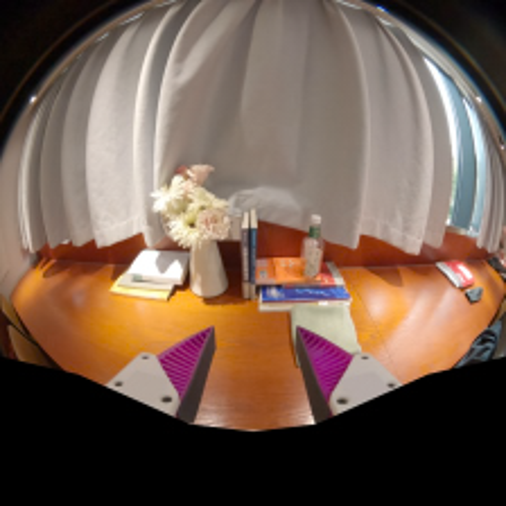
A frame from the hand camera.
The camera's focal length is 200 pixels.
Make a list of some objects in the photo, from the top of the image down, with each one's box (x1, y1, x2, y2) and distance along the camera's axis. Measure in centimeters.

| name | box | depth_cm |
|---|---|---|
| flower bouquet | [151, 165, 230, 296] | 47.2 |
| clear plastic bottle | [300, 215, 323, 278] | 56.1 |
| white flower vase | [190, 239, 228, 298] | 58.7 |
| white book | [122, 248, 190, 285] | 65.5 |
| orange book | [255, 258, 343, 287] | 66.8 |
| yellow book | [111, 276, 174, 300] | 61.3 |
| white book | [117, 276, 174, 291] | 63.3 |
| blue book | [260, 285, 350, 303] | 59.6 |
| white book | [258, 294, 350, 312] | 57.2 |
| green notebook | [291, 305, 361, 355] | 50.4 |

